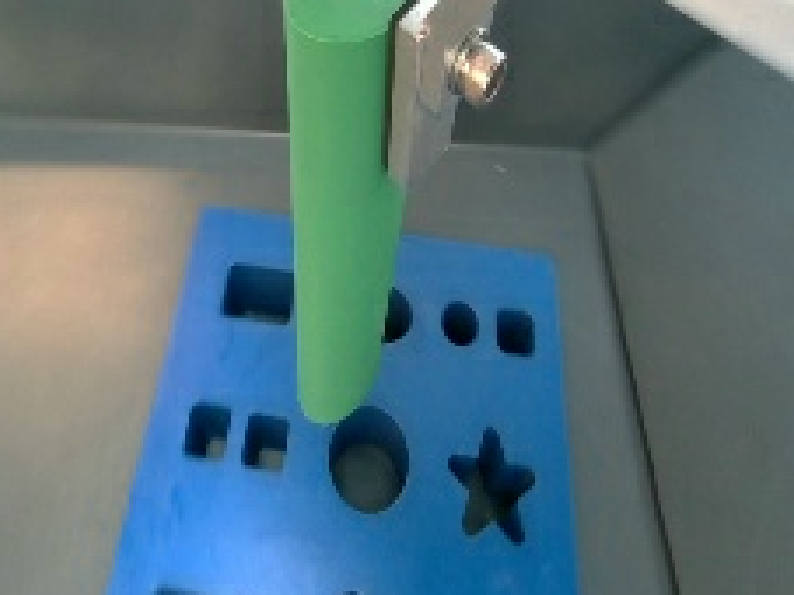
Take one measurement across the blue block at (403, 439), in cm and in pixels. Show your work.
Physical span ≈ 22.8 cm
Opposite edges: (145, 439), (564, 439)
Span in pixels = 564 − 145 = 419 px
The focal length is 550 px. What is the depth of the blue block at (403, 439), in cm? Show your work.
Distance from the camera = focal length × physical span / span in pixels = 550 × 22.8 / 419 = 29.9 cm
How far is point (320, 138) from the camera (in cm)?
12.8
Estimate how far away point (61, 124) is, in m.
0.456
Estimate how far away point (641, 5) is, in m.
0.378
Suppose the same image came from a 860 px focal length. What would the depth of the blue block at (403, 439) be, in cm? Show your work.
Distance from the camera = focal length × physical span / span in pixels = 860 × 22.8 / 419 = 46.8 cm
